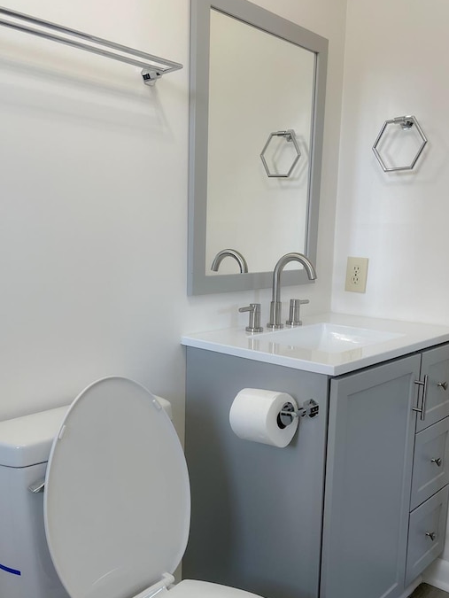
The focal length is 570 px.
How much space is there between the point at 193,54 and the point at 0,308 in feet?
2.74

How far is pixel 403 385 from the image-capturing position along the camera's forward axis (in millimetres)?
1556

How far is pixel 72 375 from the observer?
1.34 m

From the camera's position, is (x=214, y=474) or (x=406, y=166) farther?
(x=406, y=166)

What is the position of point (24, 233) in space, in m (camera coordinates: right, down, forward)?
(-0.42, -0.14, 1.21)

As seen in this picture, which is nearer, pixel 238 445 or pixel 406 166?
pixel 238 445

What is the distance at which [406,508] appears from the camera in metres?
1.64

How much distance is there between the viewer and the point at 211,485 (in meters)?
1.56

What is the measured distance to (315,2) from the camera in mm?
1911

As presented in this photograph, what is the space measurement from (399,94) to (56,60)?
1182 millimetres

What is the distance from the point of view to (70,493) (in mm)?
1066

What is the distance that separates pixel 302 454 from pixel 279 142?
100 cm

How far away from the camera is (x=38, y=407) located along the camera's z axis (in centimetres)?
127

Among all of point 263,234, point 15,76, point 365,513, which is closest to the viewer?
point 15,76

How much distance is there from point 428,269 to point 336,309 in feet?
1.23

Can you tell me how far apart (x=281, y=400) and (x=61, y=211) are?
0.65 metres

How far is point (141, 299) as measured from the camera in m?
1.47

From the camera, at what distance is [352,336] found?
1.84 meters

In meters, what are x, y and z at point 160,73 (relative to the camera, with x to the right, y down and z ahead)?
(-0.15, -0.53, 1.37)

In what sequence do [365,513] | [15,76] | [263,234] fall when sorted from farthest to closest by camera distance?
[263,234] > [365,513] > [15,76]

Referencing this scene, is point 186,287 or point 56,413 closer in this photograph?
point 56,413

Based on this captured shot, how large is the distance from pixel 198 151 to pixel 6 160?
55 cm

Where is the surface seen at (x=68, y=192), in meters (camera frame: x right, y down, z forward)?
(-0.35, -0.24, 1.28)
